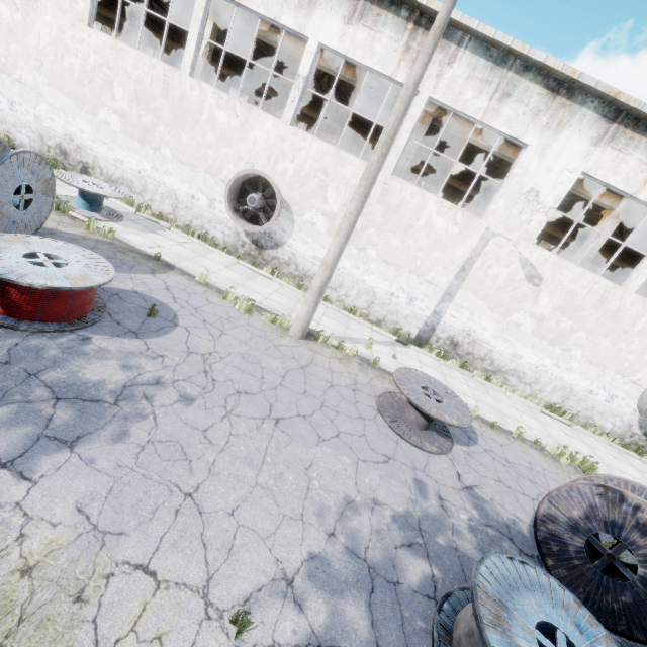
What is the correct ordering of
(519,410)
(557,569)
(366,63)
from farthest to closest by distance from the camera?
(519,410)
(366,63)
(557,569)

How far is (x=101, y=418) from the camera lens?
4555 millimetres

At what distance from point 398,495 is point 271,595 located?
2.85 metres

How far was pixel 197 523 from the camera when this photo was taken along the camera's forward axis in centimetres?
389

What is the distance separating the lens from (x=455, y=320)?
13.1 meters

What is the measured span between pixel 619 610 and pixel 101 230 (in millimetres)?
14099

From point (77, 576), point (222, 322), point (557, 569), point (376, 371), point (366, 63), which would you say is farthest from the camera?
point (366, 63)

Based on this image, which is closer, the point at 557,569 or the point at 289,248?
the point at 557,569

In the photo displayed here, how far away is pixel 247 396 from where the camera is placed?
6.26 metres

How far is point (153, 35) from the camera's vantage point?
82.1 ft

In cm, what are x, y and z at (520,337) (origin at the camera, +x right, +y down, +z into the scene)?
(784, 54, 1289)

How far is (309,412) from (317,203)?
8700mm

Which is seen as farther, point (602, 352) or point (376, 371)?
point (602, 352)

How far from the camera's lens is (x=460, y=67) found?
10.5 metres

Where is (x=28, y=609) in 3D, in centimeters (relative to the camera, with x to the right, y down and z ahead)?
(-249, 241, 273)

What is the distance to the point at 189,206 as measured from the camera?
13305 mm

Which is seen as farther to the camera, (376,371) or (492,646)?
(376,371)

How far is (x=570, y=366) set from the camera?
42.5ft

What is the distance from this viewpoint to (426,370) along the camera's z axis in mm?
11594

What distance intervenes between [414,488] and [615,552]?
299 cm

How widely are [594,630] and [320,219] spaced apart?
12162mm

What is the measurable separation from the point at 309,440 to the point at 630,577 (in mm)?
5190

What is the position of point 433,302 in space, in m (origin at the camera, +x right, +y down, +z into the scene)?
(4.41, -0.83, 12.99)
